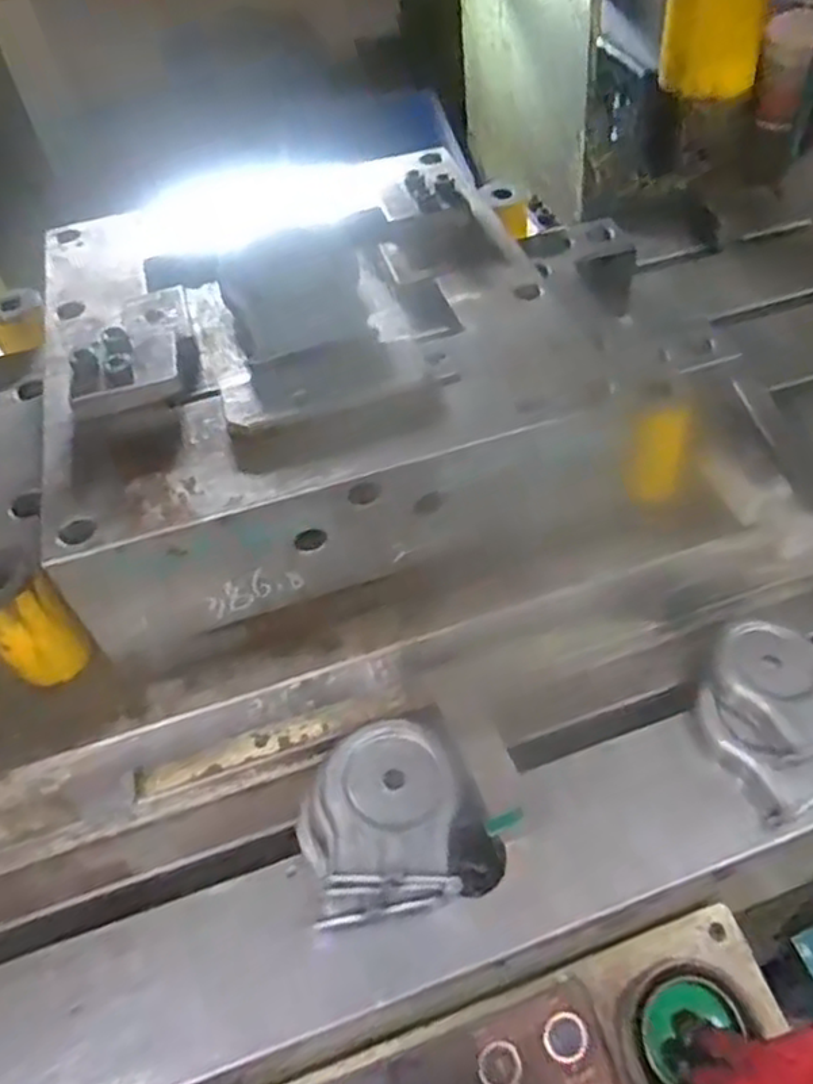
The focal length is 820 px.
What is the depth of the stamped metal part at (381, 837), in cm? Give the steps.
Edges: (381, 721), (379, 919)
Actual size: about 14.6 cm
Apparent size = sqrt((381 - 379)^2 + (919 - 721)^2) = 198 px
Depth = focal length * actual size / apparent size = 820 * 14.6 / 198 = 60.5 cm
